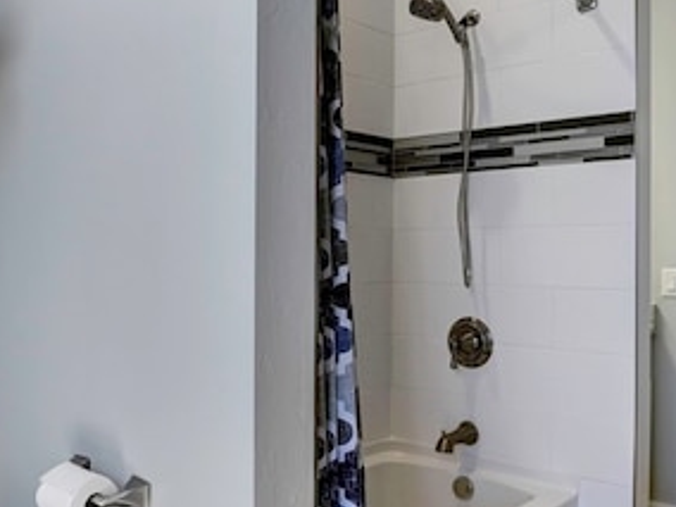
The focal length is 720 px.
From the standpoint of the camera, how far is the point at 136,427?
3.84 ft

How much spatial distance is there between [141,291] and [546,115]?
1571 mm

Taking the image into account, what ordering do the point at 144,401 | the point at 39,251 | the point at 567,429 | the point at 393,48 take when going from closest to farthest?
the point at 144,401 < the point at 39,251 < the point at 567,429 < the point at 393,48

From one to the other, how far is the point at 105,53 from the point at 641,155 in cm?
157

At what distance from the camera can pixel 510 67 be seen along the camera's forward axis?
237 centimetres

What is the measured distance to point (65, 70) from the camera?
1.33 m

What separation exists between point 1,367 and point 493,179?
1.61m

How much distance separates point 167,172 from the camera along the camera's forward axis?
3.63 feet

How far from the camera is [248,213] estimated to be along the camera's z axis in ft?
3.23

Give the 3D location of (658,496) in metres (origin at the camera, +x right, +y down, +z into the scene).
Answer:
(1.28, 0.98, 3.03)

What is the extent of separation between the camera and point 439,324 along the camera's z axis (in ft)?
8.34

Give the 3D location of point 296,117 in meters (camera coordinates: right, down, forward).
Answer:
(-0.06, -0.20, 1.04)

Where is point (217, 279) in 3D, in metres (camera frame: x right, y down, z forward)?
(-0.18, 0.04, 1.02)

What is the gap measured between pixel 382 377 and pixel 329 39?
1.62 meters

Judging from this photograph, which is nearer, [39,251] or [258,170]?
[258,170]

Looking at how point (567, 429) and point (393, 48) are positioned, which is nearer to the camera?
point (567, 429)

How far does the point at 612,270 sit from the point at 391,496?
1.05m

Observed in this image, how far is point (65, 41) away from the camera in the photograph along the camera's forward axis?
133cm

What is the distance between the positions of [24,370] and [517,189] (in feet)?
5.22

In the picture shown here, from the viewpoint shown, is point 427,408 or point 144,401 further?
point 427,408

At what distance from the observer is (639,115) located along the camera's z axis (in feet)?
7.06

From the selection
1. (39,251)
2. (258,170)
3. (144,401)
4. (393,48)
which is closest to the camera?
(258,170)

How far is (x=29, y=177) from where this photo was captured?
1.42m
